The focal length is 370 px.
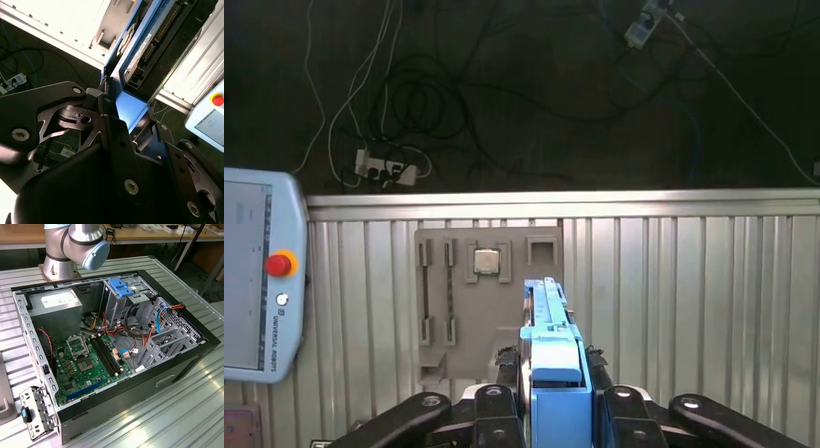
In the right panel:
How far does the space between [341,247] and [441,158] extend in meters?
0.859

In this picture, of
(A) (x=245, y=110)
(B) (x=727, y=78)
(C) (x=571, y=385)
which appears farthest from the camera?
(A) (x=245, y=110)

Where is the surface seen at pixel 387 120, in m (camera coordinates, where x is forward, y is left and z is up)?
(1.347, 0.493, 0.397)

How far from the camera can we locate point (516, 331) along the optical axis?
1.696 ft

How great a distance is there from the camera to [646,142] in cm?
130.6

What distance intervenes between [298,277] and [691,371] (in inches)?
22.24

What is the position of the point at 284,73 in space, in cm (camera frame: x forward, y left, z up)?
(136.5, 88.7, 57.7)

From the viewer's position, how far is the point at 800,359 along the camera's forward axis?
51.6cm

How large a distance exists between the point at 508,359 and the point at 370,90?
1434 mm

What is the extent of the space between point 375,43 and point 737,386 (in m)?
1.473

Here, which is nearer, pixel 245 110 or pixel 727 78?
pixel 727 78

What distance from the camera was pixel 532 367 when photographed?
129 millimetres

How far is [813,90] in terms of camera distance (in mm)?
1271

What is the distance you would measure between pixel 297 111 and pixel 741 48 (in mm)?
1618

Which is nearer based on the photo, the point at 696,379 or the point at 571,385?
the point at 571,385

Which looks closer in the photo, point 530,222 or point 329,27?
point 530,222

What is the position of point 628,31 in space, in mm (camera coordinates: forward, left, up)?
(1272, -372, 681)

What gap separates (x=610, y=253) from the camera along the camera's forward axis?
517mm

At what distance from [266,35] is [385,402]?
1477 millimetres

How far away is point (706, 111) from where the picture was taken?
1.289 meters

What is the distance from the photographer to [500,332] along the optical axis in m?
0.520

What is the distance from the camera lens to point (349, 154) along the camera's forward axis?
53.74 inches

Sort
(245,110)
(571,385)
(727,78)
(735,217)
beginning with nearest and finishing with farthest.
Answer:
(571,385)
(735,217)
(727,78)
(245,110)
